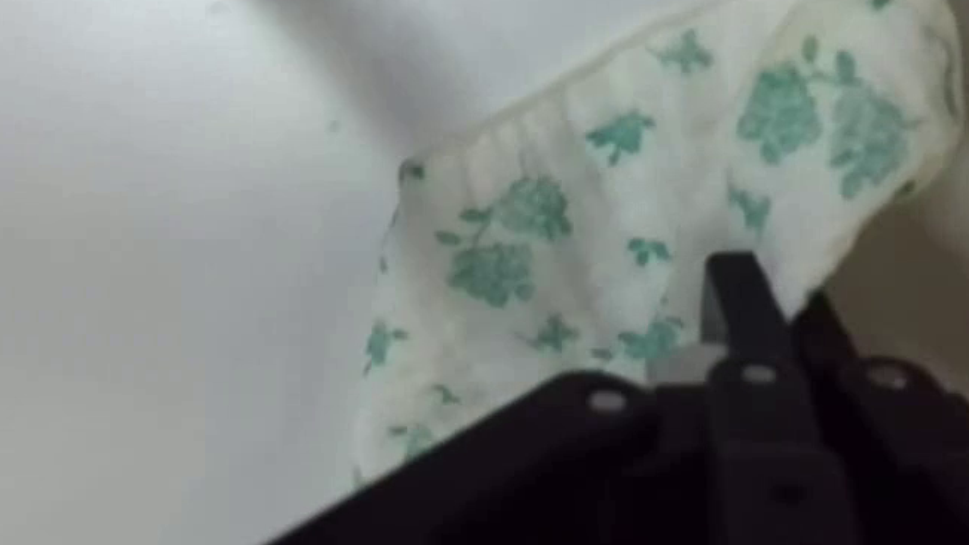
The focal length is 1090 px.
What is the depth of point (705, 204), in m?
0.192
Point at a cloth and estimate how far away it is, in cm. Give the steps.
Pixel: (763, 119)
Edge pixels: (369, 335), (959, 58)
Span in the image = √((959 - 369)² + (335 - 58)²) = 652 px
True span ≈ 11.6 cm
Distance from the camera = focal length × true span / span in the image = 1090 × 11.6 / 652 = 19.4 cm
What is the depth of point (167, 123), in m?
0.212
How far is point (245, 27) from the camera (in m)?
0.205
